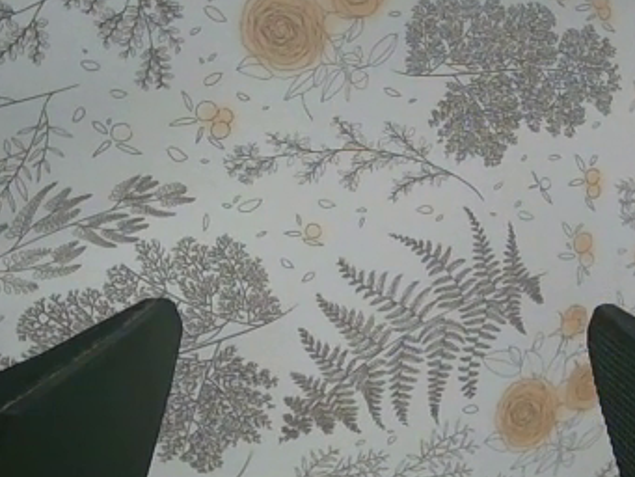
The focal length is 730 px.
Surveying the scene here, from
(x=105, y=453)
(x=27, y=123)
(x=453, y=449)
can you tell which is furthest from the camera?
(x=453, y=449)

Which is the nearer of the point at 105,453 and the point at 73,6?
the point at 105,453

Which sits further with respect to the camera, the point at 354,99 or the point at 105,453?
the point at 354,99

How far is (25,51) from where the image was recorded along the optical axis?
29.8cm

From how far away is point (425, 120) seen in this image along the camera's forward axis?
355 mm

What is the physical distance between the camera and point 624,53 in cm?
38.9

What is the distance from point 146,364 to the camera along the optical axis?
0.449 feet

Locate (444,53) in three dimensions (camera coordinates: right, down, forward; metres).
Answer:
(0.063, -0.091, 0.355)

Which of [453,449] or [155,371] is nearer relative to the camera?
[155,371]

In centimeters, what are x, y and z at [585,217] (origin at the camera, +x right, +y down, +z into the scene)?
(14.8, -1.2, 39.0)

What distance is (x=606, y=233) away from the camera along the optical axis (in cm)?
39.6

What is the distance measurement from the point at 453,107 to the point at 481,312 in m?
0.106

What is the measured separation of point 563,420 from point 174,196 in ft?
0.801

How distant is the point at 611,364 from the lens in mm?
129

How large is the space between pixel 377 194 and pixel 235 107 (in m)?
0.078

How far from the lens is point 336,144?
342 millimetres

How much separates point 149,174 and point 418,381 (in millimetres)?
164

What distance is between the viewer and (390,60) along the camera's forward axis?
0.346m

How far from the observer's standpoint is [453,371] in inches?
14.68

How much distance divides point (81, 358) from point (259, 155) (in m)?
0.227

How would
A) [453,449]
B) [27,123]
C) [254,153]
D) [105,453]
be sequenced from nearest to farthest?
[105,453], [27,123], [254,153], [453,449]

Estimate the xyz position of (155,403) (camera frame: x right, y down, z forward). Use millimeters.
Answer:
(-31, 31, 143)

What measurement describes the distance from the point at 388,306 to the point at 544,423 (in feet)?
0.392
